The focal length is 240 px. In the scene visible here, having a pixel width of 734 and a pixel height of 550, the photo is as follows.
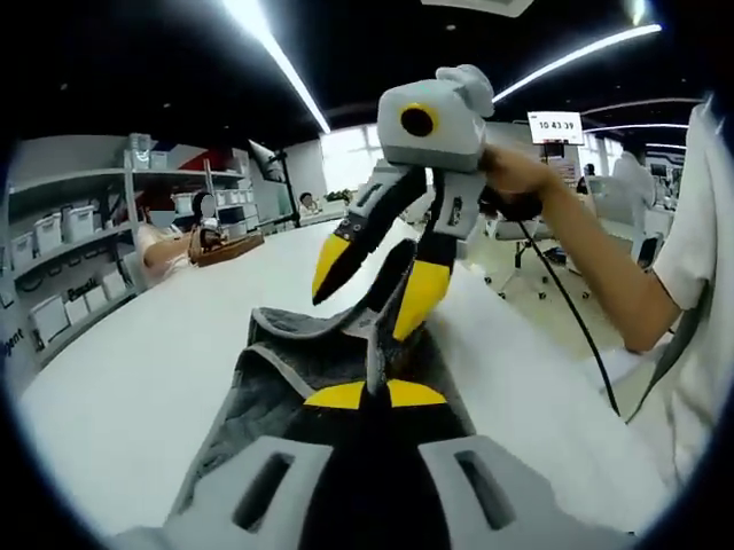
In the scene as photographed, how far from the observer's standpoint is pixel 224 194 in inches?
125.23

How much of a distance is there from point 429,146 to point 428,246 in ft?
0.244

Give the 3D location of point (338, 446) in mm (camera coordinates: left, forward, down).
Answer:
(10, 58, 51)

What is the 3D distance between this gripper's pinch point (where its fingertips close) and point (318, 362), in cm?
5.5

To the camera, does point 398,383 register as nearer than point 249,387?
Yes

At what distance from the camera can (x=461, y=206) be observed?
15.3 cm

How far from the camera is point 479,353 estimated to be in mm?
172

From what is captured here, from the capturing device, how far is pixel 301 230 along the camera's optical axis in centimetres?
145.8

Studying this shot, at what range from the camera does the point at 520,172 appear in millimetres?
176

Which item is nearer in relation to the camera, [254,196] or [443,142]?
[443,142]

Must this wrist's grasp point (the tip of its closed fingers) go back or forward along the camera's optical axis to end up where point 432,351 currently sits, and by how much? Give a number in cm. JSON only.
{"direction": "forward", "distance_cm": 6.4}

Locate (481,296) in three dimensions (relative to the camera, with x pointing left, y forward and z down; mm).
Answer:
(-127, 261, 25)

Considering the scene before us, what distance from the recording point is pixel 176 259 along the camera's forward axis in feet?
3.301

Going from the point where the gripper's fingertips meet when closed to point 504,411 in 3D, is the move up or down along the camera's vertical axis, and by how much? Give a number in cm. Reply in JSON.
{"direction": "down", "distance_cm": 3.3}

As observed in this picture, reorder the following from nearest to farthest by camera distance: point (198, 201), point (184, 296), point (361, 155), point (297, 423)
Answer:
point (297, 423) < point (184, 296) < point (198, 201) < point (361, 155)

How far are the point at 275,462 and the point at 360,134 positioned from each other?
5.863 m

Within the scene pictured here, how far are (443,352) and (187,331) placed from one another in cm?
36.4

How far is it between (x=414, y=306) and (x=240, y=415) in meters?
0.144

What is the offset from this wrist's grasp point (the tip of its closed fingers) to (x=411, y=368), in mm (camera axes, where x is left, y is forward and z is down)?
(-32, 45, 20)

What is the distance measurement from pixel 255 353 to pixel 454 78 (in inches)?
10.27

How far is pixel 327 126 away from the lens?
14.746ft

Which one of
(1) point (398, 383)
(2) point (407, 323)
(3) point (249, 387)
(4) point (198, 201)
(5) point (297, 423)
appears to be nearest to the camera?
(5) point (297, 423)

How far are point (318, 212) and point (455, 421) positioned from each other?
358.4 centimetres

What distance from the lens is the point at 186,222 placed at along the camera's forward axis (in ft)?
7.881

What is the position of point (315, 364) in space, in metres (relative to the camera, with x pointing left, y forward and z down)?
(0.040, 0.162, 0.065)

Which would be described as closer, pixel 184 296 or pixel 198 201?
pixel 184 296

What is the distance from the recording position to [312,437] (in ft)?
0.202
